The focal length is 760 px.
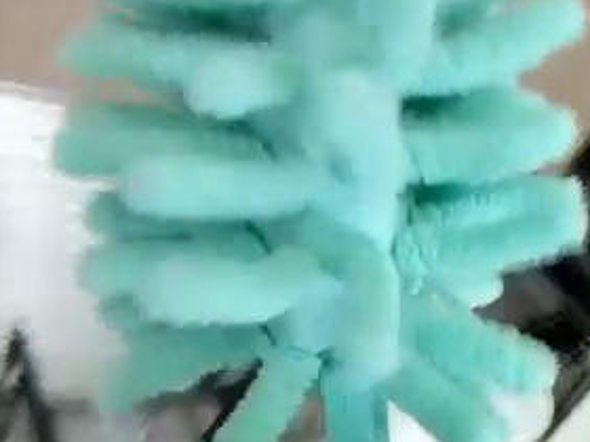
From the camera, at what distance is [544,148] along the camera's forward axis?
11.3cm

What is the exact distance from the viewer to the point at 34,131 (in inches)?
30.56

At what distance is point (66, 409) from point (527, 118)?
101.2 centimetres

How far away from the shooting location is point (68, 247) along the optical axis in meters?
0.88

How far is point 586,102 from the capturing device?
0.89 meters

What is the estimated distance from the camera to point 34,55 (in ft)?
1.91

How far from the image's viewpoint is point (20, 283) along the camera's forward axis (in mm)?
884

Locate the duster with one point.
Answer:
(329,139)

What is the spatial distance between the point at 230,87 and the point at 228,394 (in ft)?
3.56

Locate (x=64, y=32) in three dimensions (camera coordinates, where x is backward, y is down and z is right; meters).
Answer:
(-0.580, -0.153, -0.183)

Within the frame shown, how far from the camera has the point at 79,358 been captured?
3.274 ft

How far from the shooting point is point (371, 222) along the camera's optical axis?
0.11 metres

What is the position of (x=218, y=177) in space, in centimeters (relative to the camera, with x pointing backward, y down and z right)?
(-10.5, -0.6, -1.1)
